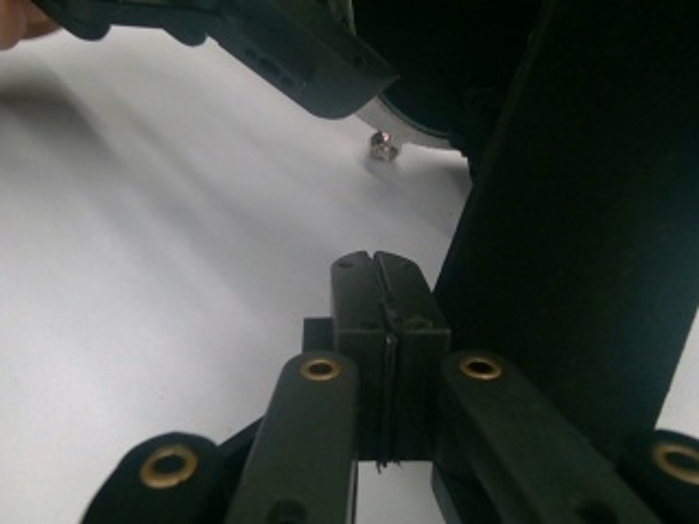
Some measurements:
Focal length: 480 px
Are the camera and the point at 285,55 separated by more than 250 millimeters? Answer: no
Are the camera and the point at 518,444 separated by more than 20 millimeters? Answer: yes
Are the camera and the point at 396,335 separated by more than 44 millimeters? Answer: yes
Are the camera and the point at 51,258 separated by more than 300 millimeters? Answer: no
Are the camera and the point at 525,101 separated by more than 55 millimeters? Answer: yes
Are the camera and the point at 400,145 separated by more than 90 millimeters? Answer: yes
